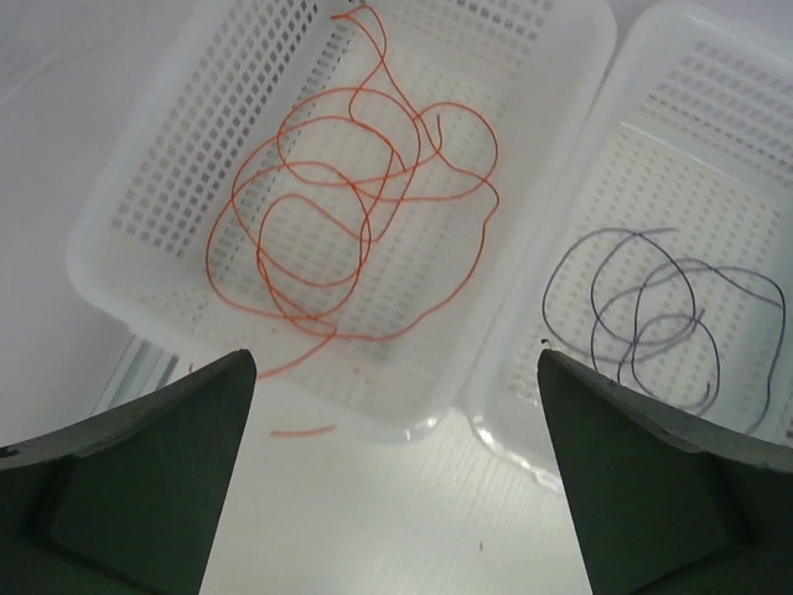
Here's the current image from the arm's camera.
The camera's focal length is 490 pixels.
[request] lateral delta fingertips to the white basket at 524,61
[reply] right 10.6 centimetres
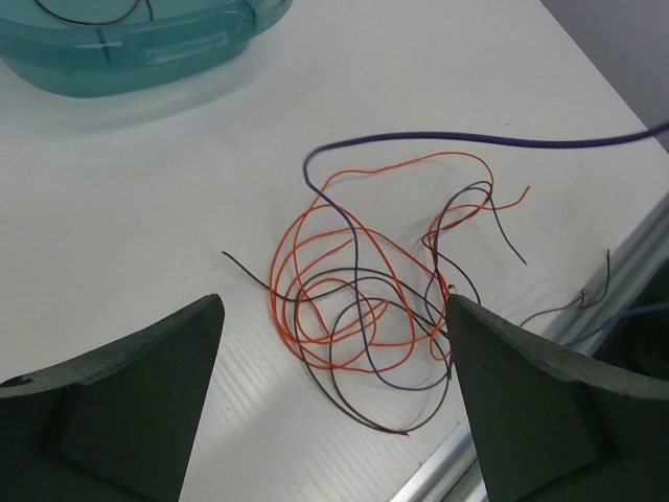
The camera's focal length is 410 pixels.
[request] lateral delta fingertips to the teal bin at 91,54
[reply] left 14.2 centimetres
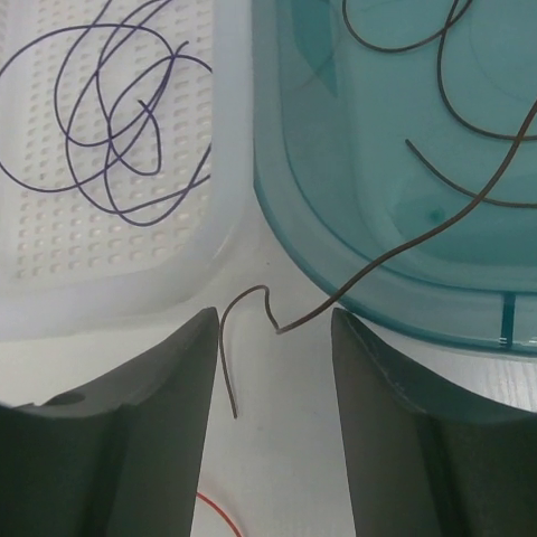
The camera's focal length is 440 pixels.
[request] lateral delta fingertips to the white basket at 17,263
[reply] left 17.2 centimetres
